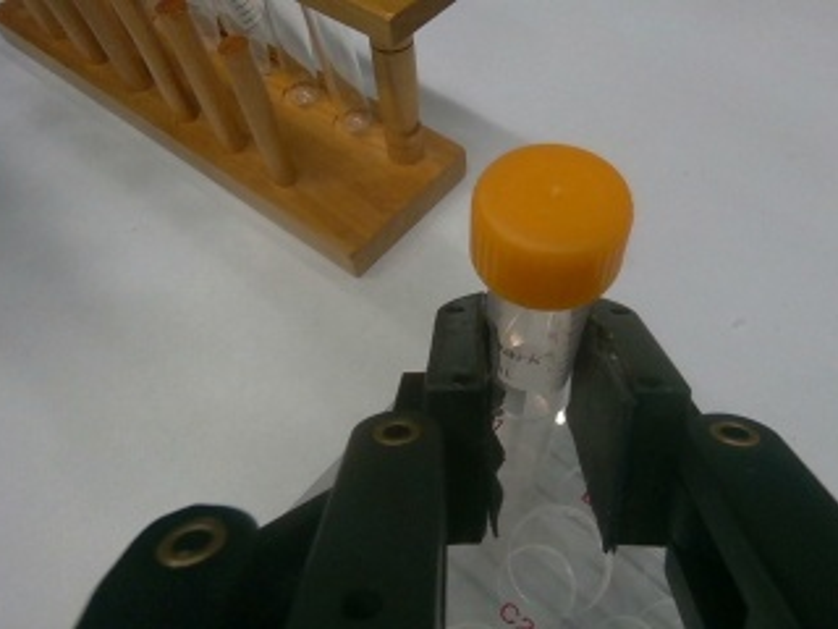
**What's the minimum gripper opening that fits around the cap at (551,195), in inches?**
0.6 in

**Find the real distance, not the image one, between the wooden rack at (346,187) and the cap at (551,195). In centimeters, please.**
17.0 cm

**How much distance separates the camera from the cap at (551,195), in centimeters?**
5.9 cm

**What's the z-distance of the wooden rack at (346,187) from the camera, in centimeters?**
21.6 cm

